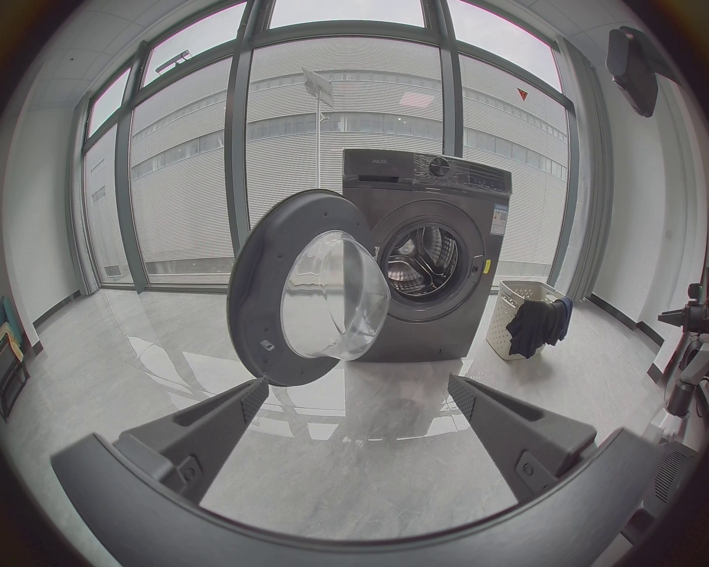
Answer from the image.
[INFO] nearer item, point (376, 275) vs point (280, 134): Point (376, 275).
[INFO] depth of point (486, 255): 61.6 centimeters.
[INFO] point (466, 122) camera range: 100.8 centimeters.
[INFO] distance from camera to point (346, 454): 46.7 centimeters.
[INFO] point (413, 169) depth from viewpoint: 51.0 centimeters.
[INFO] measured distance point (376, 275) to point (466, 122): 148.7 centimeters.
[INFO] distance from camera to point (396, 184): 53.4 centimeters.
